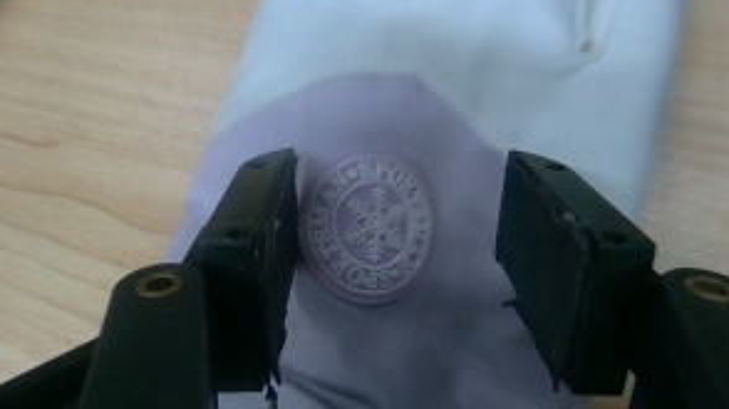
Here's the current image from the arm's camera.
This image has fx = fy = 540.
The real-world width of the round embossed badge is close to 23 millimetres.
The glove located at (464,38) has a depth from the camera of 113 millimetres.
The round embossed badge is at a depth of 98 millimetres.
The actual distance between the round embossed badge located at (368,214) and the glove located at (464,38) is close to 44 millimetres.
